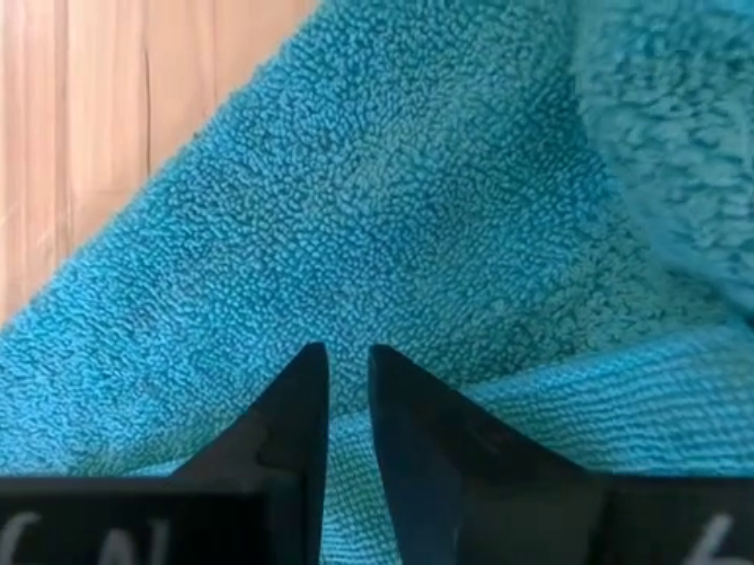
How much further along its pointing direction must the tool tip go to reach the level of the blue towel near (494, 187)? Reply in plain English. Ignoring sideways offset, the blue towel near (494, 187) is ahead of the fingertips along the approach axis by 0.7 inches.
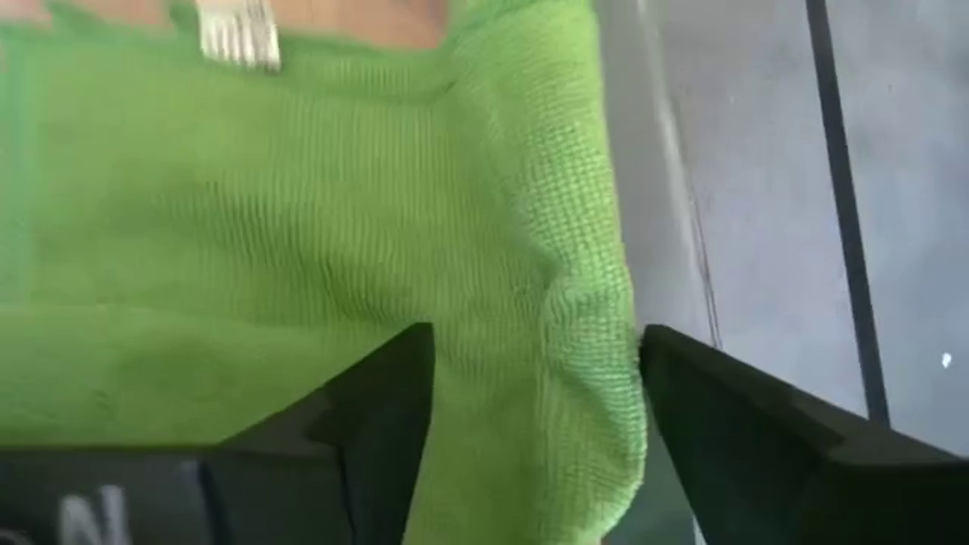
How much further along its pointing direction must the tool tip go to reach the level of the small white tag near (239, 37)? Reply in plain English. Ignoring sideways offset, the small white tag near (239, 37) is ahead of the fingertips along the approach axis by 2.7 inches.
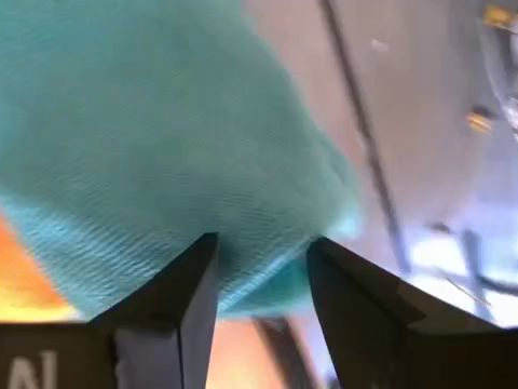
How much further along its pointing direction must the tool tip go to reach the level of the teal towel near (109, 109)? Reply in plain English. Ignoring sideways offset, the teal towel near (109, 109) is ahead of the fingertips along the approach axis by 1.3 inches.
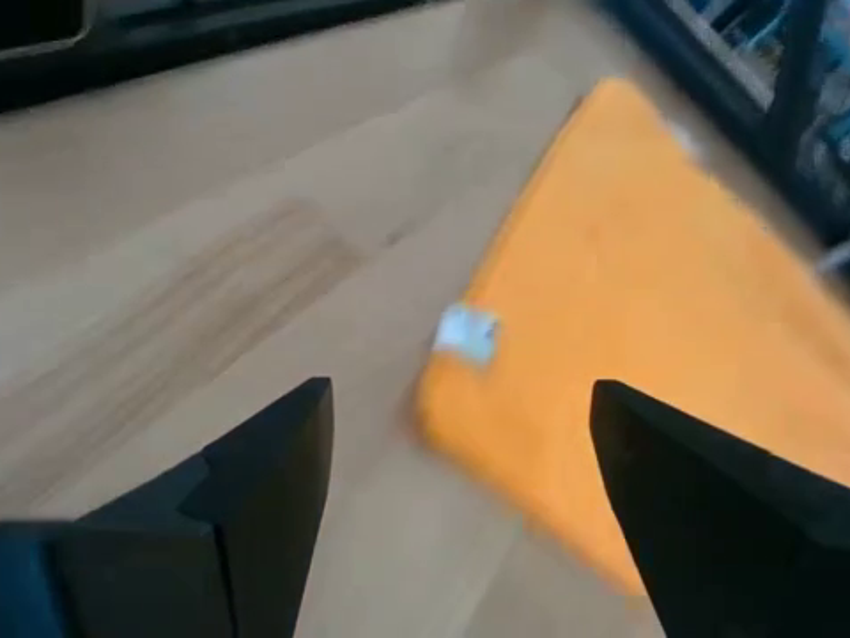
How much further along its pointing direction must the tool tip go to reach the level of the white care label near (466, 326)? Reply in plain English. Ignoring sideways offset, the white care label near (466, 326) is ahead of the fingertips along the approach axis by 3.7 inches.
